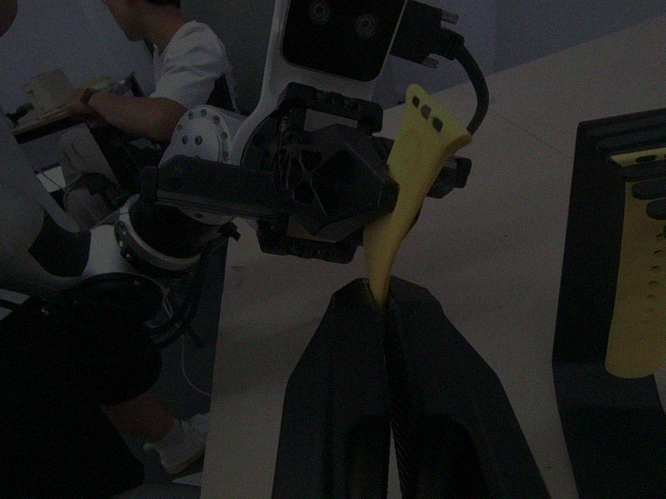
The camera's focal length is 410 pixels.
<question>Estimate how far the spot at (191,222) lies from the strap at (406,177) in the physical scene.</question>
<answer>Approximately 23.0 centimeters</answer>
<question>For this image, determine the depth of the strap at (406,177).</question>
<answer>Approximately 8.6 centimeters</answer>
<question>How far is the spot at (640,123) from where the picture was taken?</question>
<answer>Approximately 13.9 centimeters</answer>
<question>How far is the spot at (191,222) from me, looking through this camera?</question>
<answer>Approximately 28.7 centimeters</answer>
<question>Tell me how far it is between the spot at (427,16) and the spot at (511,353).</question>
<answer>Approximately 21.3 centimeters</answer>
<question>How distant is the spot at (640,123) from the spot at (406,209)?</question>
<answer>Approximately 11.1 centimeters</answer>
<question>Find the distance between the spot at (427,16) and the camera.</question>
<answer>Approximately 17.5 centimeters</answer>
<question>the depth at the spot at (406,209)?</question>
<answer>Approximately 8.4 centimeters</answer>
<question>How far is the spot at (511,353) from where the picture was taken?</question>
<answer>Approximately 27.6 centimeters</answer>
